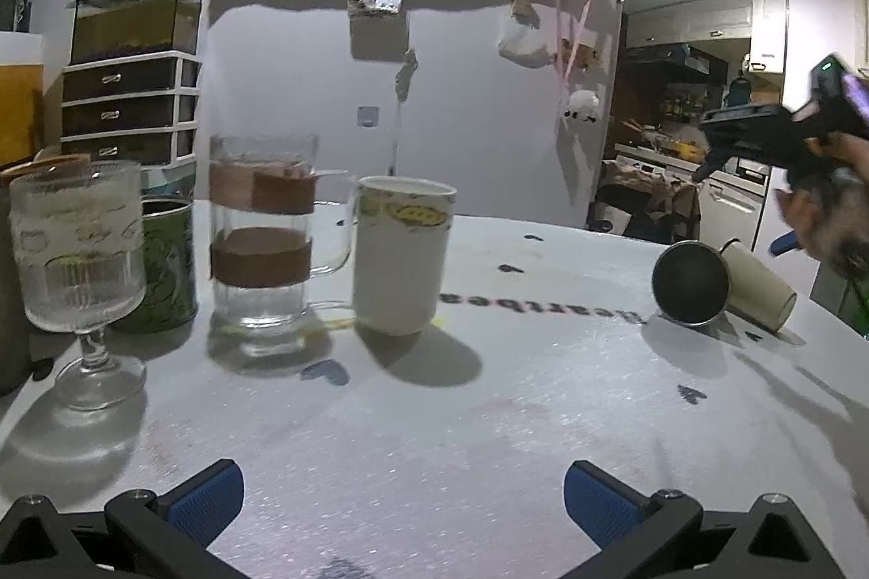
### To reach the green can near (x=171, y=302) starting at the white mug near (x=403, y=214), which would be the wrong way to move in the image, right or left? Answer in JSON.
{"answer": "right"}

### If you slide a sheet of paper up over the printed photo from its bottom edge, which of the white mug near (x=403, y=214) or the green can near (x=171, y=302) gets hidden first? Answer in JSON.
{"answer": "the green can"}

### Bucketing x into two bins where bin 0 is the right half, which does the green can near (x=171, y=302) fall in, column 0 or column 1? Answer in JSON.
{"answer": "column 1"}

